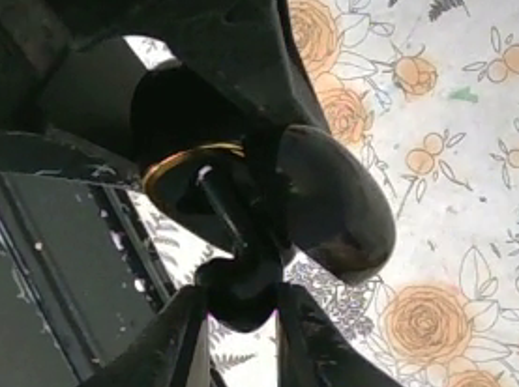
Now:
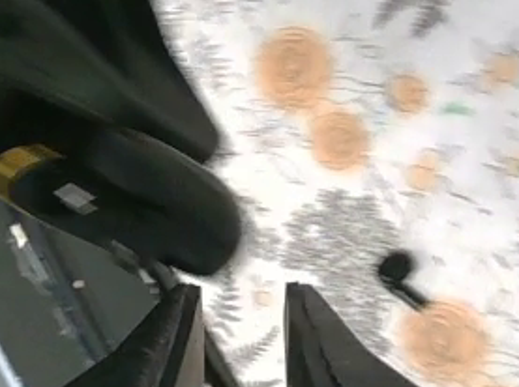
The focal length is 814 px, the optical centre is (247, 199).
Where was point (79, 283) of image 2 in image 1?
[39, 244]
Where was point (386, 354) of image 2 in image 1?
[368, 334]
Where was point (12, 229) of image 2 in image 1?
out of view
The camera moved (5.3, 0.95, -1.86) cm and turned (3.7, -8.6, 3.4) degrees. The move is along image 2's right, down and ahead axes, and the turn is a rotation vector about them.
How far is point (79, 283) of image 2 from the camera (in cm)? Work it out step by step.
Match in image 1: (39, 244)
Lens distortion: small
Without the rotation = (39, 244) rotated by (-3.7, 8.6, -3.4) degrees = (169, 304)
Shift in x = 169 − 79 = 90 px
Pixels from centre = 169 − 247 = -78 px
Depth = (focal length × move right − pixels from centre × move ahead) ÷ shift = (814 × 5.3 − (-78) × (-1.86)) ÷ 90 = (4314.2 − 145.08) ÷ 90 = 4169.12 ÷ 90 = 46.3 cm
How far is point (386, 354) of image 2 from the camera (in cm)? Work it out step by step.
Match in image 1: (368, 334)
Lens distortion: small
Without the rotation = (368, 334) rotated by (-3.7, 8.6, -3.4) degrees = (509, 383)
Shift in x = 509 − 386 = 123 px
Pixels from centre = 509 − 247 = 262 px
Depth = (focal length × move right − pixels from centre × move ahead) ÷ shift = (814 × 5.3 − 262 × (-1.86)) ÷ 123 = (4314.2 − (-487.32)) ÷ 123 = 4801.52 ÷ 123 = 39.0 cm
